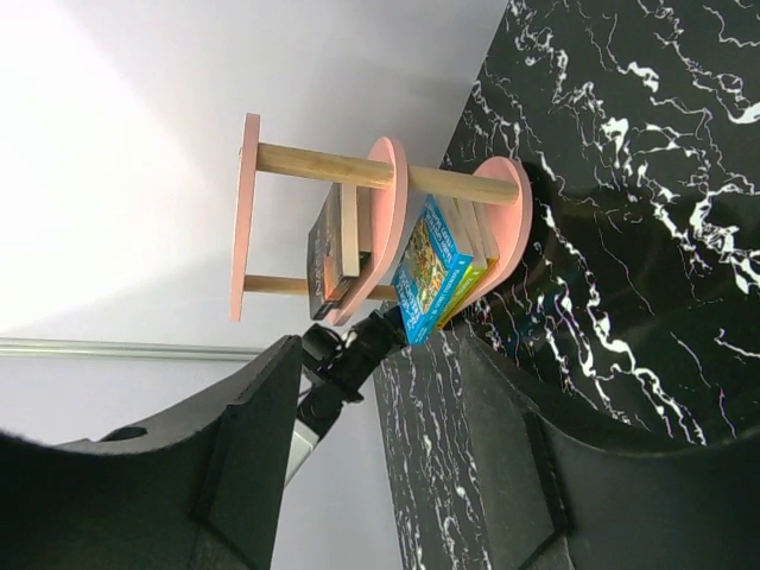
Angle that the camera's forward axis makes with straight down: 73°
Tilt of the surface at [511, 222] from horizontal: 2°
